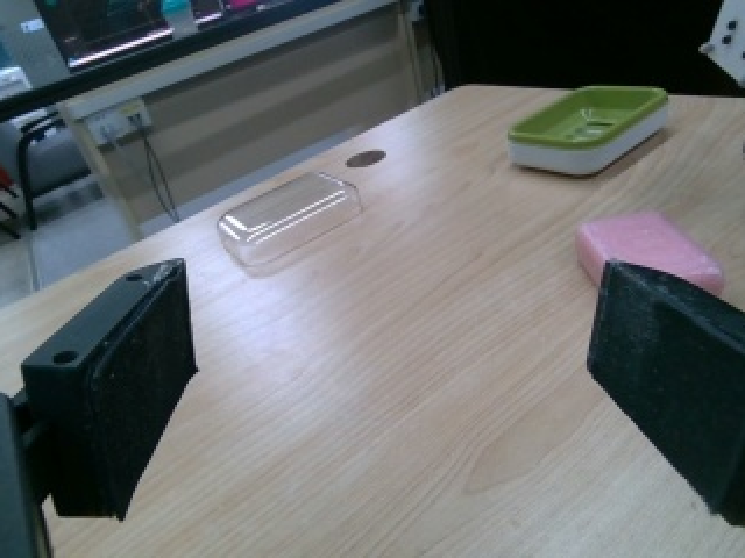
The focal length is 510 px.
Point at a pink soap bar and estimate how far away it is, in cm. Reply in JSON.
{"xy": [639, 238], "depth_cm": 30.4}
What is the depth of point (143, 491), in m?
0.286
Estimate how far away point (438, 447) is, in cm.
25.7
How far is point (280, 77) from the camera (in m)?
1.567
